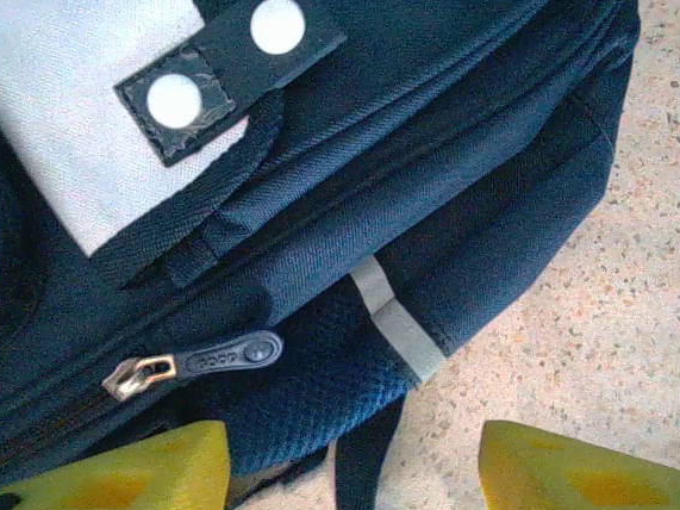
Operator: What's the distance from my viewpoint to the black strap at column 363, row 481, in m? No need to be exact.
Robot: about 0.18 m
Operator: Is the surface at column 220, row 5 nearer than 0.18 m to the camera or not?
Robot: yes
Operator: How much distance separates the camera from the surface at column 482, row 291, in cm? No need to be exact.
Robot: about 15 cm
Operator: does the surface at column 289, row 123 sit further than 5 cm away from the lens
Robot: yes
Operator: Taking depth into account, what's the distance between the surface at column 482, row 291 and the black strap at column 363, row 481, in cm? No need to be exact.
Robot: about 9 cm
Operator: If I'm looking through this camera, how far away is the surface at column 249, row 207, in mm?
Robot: about 126 mm
